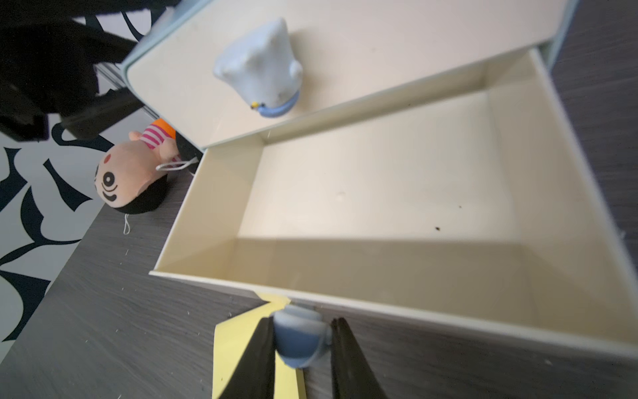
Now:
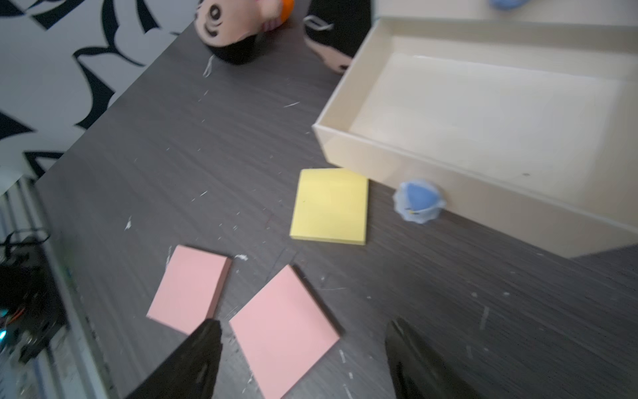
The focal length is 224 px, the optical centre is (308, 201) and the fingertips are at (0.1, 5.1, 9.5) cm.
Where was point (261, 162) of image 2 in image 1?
[177, 325]
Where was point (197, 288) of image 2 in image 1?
out of view
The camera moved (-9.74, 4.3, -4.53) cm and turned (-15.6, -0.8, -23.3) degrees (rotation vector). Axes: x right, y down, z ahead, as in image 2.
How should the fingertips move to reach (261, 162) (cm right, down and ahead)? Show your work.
Same point in image 1: (177, 325)
Lens distortion: small
With the camera's turn undone = (177, 325) rotated by (15.6, 0.8, 23.3) degrees = (167, 201)
Parallax in x = 167 − 261 = -94 px
Pixels from centre = 167 − 308 = -141 px
Depth = (focal length × move right − pixels from centre × move ahead) / parallax = (224 × (-9.74) − (-141) × (-4.53)) / (-94) = (-2181.76 − 638.73) / (-94) = -2820.49 / (-94) = 30.0 cm
Right of the camera ≈ -6.3 cm
Down from the camera ≈ -4.8 cm
From the fingertips = (right, down, depth) − fingertips = (-6.3, -4.8, 30.0) − (0.1, 5.1, 9.5) = (-6.4, -9.9, 20.5) cm
Between the fingers? no
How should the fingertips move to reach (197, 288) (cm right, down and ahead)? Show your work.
Same point in image 1: out of view, so can't triangulate
Depth by eye ≈ 24.6 cm
Right of the camera ≈ -12.2 cm
Down from the camera ≈ 9.0 cm
From the fingertips = (right, down, depth) − fingertips = (-12.2, 9.0, 24.6) − (0.1, 5.1, 9.5) = (-12.3, 3.9, 15.1) cm
Between the fingers? no
